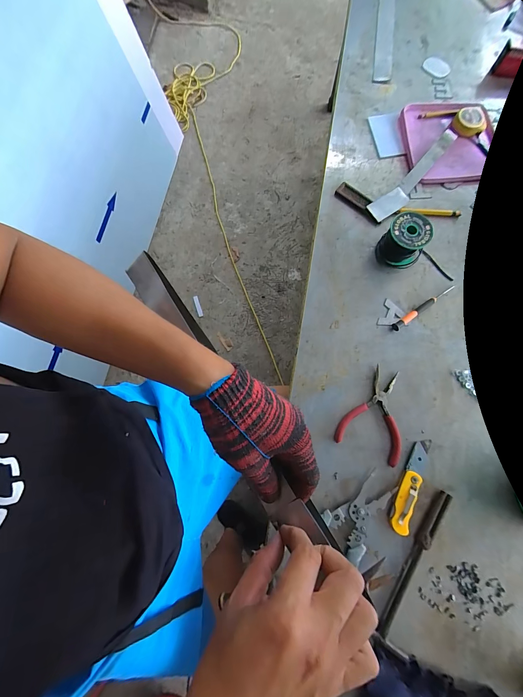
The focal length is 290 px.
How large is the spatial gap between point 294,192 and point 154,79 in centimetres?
75.9

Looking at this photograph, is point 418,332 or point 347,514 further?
point 418,332

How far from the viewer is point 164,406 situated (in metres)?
0.430

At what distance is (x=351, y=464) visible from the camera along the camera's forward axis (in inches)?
18.30

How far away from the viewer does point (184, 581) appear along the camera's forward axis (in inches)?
17.59

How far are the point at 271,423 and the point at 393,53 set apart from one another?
0.977m

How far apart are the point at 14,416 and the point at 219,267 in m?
1.233

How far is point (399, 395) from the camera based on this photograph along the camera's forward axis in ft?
1.585

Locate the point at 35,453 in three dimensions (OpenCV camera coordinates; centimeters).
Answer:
(-18.7, 8.7, 24.1)

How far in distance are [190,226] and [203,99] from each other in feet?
2.635

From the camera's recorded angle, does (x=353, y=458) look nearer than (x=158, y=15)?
Yes

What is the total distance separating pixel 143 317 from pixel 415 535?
19.33 inches

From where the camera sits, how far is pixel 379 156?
61.6cm

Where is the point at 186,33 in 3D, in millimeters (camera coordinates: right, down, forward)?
(-451, -1887, 1738)

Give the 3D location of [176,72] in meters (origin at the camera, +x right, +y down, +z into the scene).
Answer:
(-0.474, -1.548, 1.628)

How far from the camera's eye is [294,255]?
54.90 inches

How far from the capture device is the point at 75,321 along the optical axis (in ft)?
0.828

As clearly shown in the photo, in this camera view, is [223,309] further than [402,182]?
Yes

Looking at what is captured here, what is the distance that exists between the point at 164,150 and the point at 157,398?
1411mm

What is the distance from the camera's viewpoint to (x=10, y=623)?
220mm

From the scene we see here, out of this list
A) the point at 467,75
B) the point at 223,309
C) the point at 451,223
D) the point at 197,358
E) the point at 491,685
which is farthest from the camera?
the point at 223,309

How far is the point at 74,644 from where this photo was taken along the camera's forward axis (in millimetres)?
272

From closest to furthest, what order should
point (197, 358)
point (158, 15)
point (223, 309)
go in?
point (197, 358) → point (223, 309) → point (158, 15)
